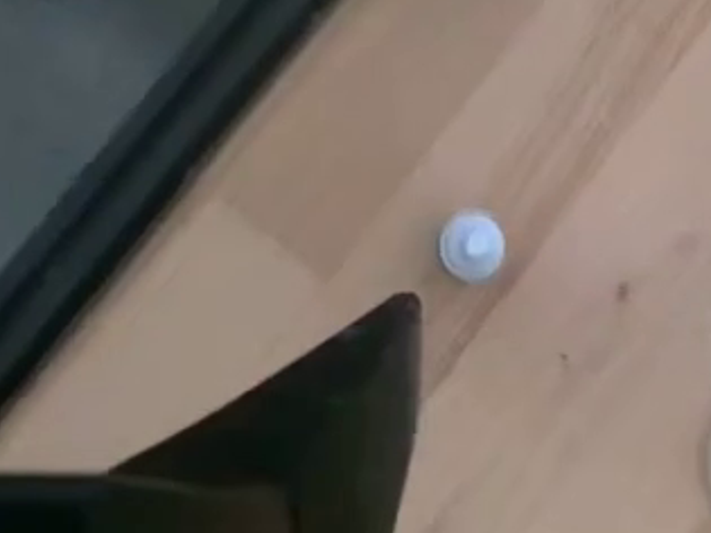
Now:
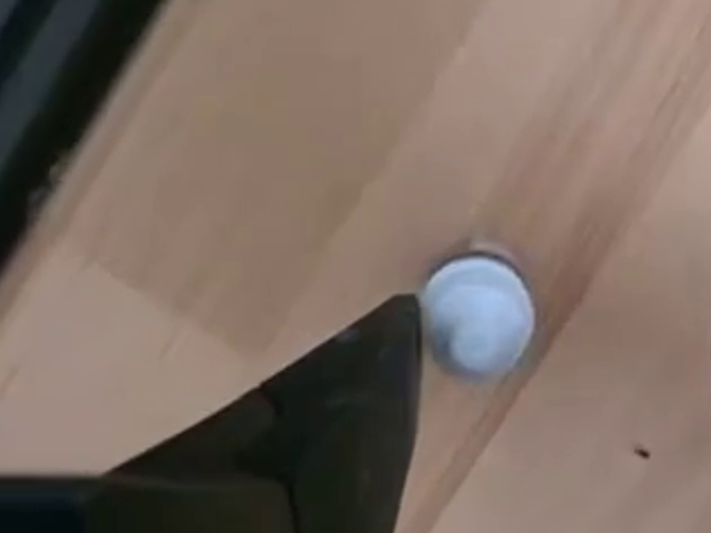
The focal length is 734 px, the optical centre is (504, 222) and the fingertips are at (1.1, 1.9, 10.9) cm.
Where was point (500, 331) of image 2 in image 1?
[487, 254]
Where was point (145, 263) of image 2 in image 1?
[263, 215]
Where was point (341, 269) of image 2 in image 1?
[386, 229]
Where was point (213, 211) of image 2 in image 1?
[307, 188]
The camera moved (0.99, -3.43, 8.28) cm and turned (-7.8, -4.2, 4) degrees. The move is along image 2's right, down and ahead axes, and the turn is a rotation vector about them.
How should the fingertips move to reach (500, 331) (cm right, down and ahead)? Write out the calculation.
Same point in image 1: (487, 254)
Lens distortion: small
Corrected for the turn = (487, 254) rotated by (7.8, 4.2, -4) degrees = (540, 153)
Shift in y = 153 - 331 = -178 px
Pixels from centre = 153 - 222 = -69 px
Depth = (focal length × move down - pixels from centre × move ahead) / shift = (734 × (-3.43) - (-69) × 8.28) / (-178) = (-2517.62 - (-571.32)) / (-178) = -1946.3 / (-178) = 10.9 cm
Right of the camera = (x - centre x) × depth / focal length = (500 - 504) × 10.9 / 734 = -0.1 cm
Down from the camera = (y - centre y) × depth / focal length = (331 - 222) × 10.9 / 734 = 1.6 cm
Offset = (right, down, depth) - fingertips = (-0.1, 1.6, 10.9) - (1.1, 1.9, 10.9) = (-1.2, -0.3, 0.0) cm
Between the fingers? yes
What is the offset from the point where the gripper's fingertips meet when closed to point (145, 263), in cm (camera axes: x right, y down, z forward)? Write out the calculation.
Same point in image 1: (263, 215)
Lens distortion: small
Corrected for the turn = (263, 215) rotated by (7.8, 4.2, -4) degrees = (316, 130)
Shift in x = 316 - 145 = 171 px
Pixels from centre = 316 - 504 = -188 px
Depth = (focal length × move right - pixels from centre × move ahead) / shift = (734 × 0.99 - (-188) × 8.28) / 171 = (726.66 - (-1556.64)) / 171 = 2283.3 / 171 = 13.4 cm
Right of the camera = (x - centre x) × depth / focal length = (145 - 504) × 13.4 / 734 = -6.6 cm
Down from the camera = (y - centre y) × depth / focal length = (263 - 222) × 13.4 / 734 = 0.7 cm
Offset = (right, down, depth) - fingertips = (-6.6, 0.7, 13.4) - (1.1, 1.9, 10.9) = (-7.7, -1.2, 2.5) cm
Between the fingers? no
